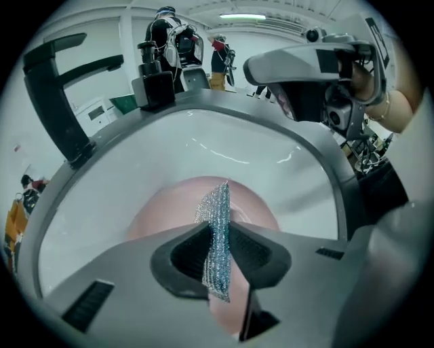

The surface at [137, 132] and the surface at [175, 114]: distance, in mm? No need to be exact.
77
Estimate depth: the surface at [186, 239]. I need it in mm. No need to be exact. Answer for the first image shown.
73
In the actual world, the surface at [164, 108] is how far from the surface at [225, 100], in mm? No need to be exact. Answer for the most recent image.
142
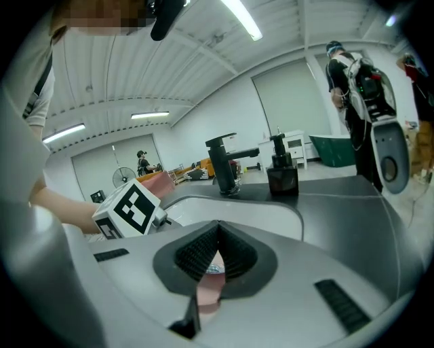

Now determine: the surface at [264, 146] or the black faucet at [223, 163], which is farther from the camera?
surface at [264, 146]
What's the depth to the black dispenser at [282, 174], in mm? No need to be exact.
194
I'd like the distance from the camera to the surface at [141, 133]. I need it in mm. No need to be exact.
3488
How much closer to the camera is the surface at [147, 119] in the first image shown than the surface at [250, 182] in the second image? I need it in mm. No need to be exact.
2060
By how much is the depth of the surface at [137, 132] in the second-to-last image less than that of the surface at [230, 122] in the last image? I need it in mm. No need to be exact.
2779
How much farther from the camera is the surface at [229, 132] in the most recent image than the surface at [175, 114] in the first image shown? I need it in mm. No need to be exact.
2859
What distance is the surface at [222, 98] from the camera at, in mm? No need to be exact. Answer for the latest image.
2749
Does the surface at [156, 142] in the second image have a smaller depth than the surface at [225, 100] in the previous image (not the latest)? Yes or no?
No
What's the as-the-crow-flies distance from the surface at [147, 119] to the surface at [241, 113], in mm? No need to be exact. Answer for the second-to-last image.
165
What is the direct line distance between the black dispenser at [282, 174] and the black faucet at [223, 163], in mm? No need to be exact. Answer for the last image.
161
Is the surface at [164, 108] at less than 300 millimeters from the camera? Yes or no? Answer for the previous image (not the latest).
Yes
